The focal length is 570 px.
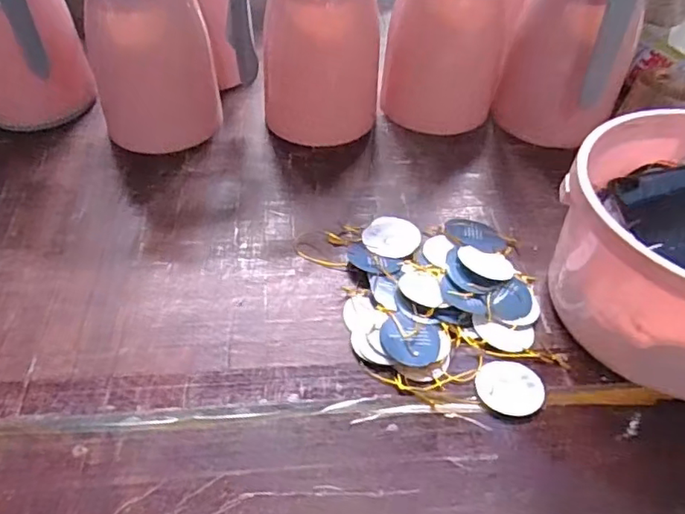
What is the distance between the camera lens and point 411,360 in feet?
1.539

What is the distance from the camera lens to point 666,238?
0.500 m

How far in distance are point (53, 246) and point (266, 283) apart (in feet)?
0.726

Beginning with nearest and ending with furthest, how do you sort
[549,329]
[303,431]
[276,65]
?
1. [303,431]
2. [549,329]
3. [276,65]

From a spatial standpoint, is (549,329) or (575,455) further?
(549,329)

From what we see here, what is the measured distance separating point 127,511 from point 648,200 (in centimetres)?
49.5

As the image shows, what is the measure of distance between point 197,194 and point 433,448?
1.191 feet

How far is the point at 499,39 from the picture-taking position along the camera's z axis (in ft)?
2.185

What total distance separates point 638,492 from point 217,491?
0.974ft

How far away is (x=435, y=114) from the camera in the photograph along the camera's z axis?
2.298 ft

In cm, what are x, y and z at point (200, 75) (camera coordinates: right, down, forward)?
(-16.6, -21.2, 65.5)

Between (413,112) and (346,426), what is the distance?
0.421m

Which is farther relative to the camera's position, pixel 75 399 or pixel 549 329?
pixel 549 329

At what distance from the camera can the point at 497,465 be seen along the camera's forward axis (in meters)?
0.418

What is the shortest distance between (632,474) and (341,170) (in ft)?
1.333

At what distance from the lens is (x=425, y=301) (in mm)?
501

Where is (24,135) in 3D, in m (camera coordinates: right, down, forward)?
(-0.400, -0.153, 0.690)

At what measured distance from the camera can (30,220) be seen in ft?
1.898

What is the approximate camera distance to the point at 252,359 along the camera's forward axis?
1.548ft

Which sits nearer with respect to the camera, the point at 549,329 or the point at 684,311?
the point at 684,311

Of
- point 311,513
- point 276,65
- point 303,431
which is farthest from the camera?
point 276,65

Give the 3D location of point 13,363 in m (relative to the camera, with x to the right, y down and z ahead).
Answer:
(-0.273, 0.088, 0.457)

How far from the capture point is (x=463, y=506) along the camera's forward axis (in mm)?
398
